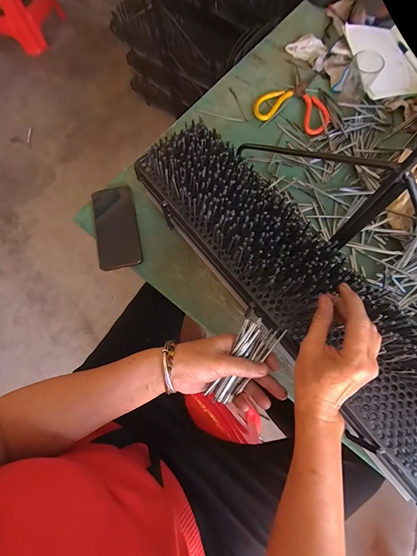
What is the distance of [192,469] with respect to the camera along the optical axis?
16.03 inches

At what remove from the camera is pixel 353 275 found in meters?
0.336

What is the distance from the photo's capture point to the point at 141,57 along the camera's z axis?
116.2cm

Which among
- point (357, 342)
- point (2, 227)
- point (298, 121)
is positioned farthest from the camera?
point (2, 227)

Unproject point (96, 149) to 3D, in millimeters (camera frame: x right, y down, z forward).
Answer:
(-613, -701, 1455)

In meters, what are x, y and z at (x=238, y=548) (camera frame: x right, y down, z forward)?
(0.042, 0.381, 0.375)

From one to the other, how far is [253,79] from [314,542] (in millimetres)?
781

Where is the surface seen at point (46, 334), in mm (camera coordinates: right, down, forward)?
(-653, 227, 1073)

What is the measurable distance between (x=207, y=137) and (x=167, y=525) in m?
0.506

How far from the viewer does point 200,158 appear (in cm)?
39.8

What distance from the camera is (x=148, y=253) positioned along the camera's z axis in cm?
48.9

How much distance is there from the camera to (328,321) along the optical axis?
285 mm

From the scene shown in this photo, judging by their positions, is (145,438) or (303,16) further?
(303,16)

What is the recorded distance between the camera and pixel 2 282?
3.895 ft

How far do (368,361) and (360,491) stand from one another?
14.41 inches

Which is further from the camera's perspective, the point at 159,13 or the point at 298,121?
the point at 159,13

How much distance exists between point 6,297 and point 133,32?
1.202 metres

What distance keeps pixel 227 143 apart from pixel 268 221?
15.1 centimetres

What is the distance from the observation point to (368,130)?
1.817 feet

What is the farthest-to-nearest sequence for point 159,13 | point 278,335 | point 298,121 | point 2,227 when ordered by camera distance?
1. point 2,227
2. point 159,13
3. point 298,121
4. point 278,335

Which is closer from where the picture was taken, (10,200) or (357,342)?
(357,342)

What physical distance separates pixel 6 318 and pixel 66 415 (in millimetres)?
1082

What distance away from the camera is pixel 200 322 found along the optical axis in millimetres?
439
